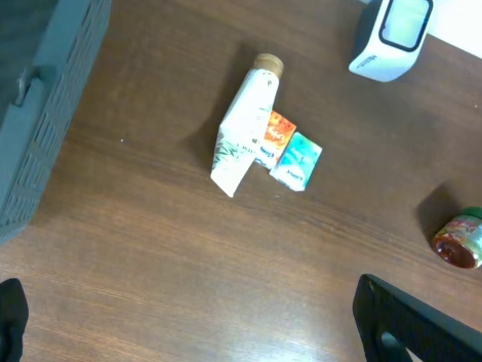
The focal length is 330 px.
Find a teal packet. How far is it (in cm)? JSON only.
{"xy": [292, 170], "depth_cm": 48.8}
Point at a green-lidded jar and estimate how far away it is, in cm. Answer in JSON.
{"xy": [471, 237], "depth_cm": 50.2}
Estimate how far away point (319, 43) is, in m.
0.564
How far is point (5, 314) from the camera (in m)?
0.086
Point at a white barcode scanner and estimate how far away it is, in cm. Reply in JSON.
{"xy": [391, 34], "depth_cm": 51.3}
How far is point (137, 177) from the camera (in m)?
0.469
